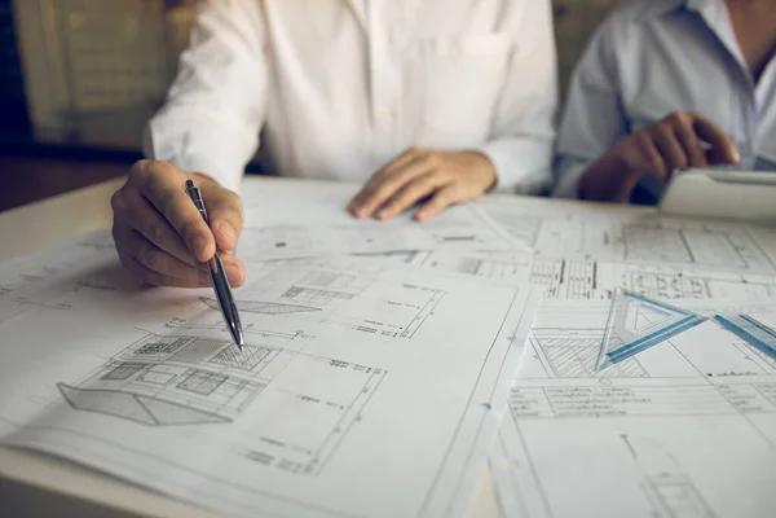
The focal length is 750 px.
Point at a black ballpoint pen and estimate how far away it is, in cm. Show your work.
Pixel: (219, 276)
Edge pixels: (190, 180), (241, 349)
Size in pixels = √((241 - 190)² + (349 - 180)²) = 177 px
Physical size ≈ 12.5 cm
Depth = focal length × physical size / size in pixels = 750 × 12.5 / 177 = 53.0 cm
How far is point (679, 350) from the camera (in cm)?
51.9
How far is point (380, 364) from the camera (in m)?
0.492
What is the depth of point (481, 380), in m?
0.479
